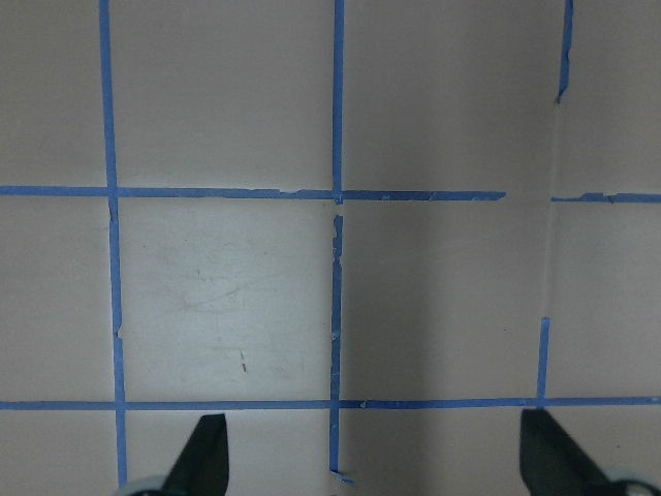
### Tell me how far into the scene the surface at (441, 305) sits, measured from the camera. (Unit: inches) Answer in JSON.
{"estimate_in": 21.4}

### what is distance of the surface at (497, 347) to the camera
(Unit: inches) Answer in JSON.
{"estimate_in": 21.7}

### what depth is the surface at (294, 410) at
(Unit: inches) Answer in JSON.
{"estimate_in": 21.7}

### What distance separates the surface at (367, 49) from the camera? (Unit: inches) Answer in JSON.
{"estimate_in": 19.9}

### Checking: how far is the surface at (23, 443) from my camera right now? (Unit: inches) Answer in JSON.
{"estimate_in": 21.3}

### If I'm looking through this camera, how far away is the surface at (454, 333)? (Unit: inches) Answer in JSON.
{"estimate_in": 21.6}

